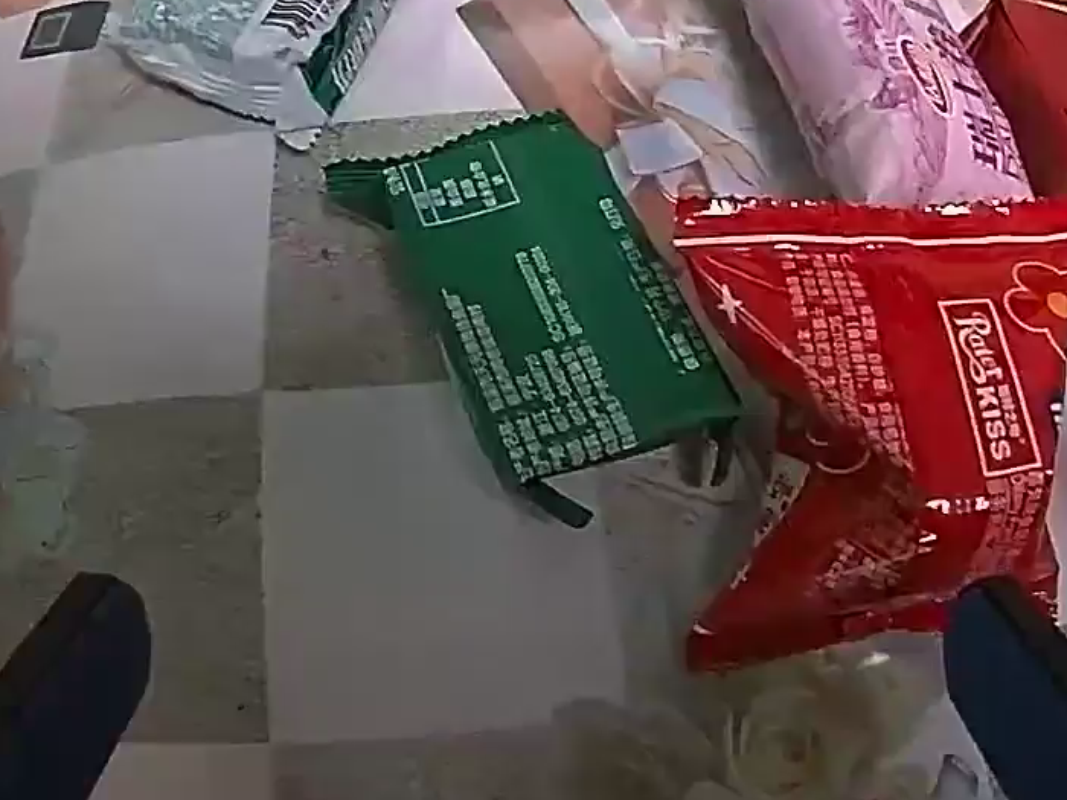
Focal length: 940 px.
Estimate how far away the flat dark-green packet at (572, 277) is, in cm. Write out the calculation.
True span ≈ 4.2 cm
Edge pixels: (443, 352), (646, 235)
Span in pixels = √((646 − 443)² + (352 − 235)²) = 234 px
Distance = focal length × true span ÷ span in pixels = 940 × 4.2 ÷ 234 = 16.9 cm
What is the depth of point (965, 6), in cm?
24.0
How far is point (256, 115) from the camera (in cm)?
20.7
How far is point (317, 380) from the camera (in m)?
0.180
